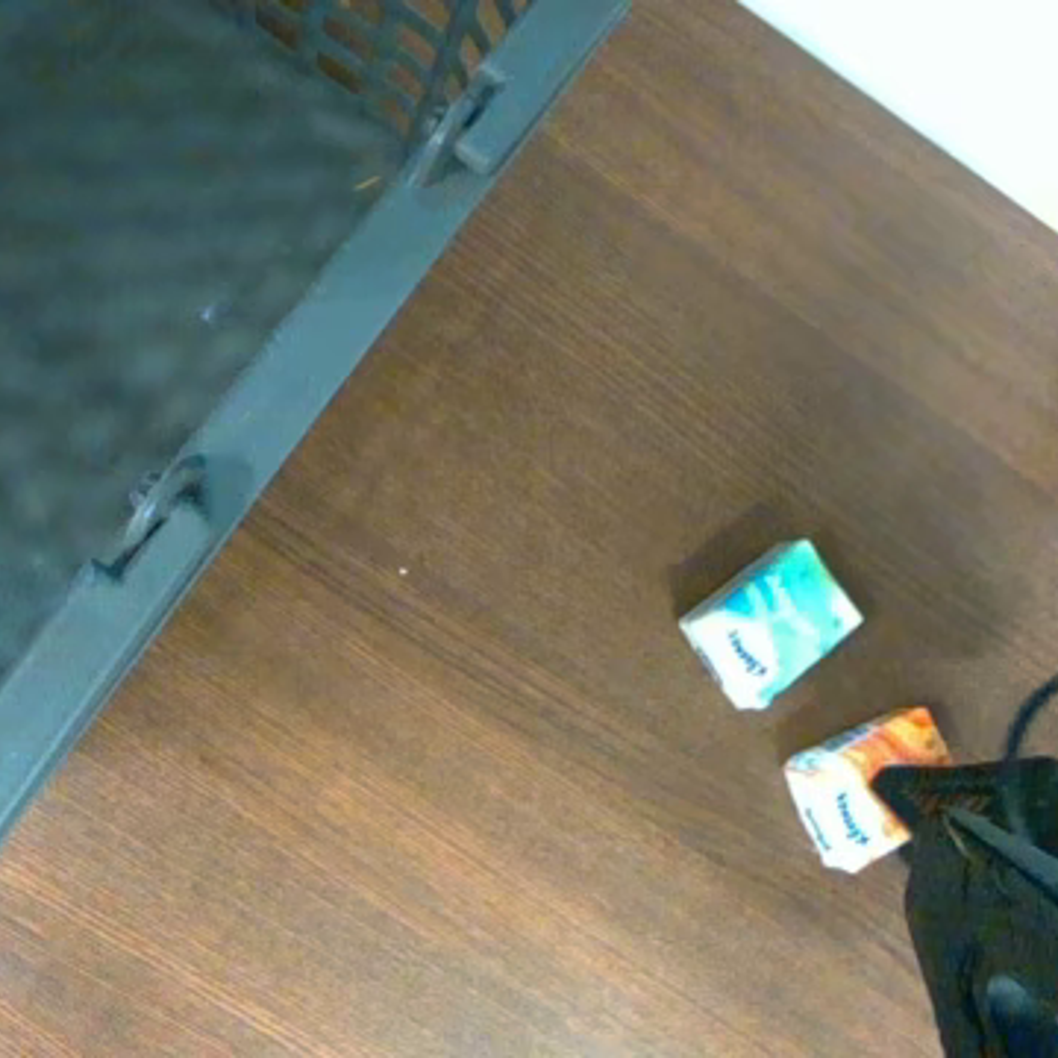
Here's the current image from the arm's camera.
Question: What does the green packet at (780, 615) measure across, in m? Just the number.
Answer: 0.077

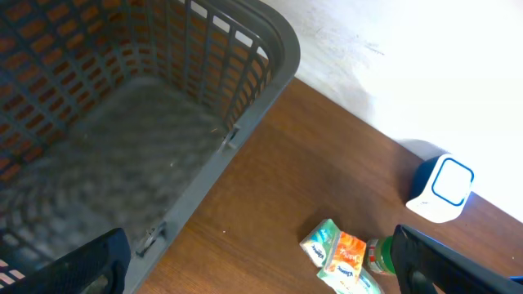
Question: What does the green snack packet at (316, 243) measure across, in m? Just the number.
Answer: 0.044

